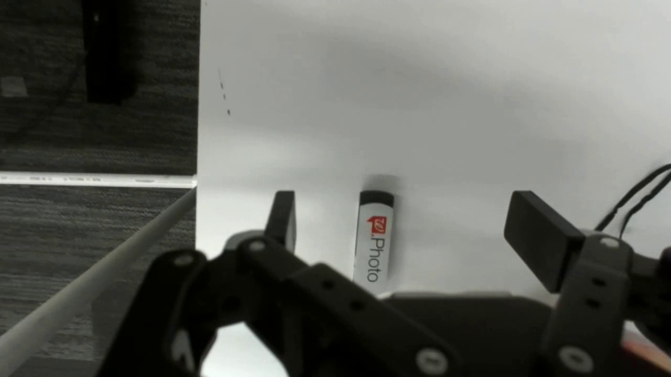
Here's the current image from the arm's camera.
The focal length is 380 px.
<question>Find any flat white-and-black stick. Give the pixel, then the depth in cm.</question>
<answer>[374, 241], 20.9 cm</answer>
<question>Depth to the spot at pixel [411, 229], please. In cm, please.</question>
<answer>21.4</answer>
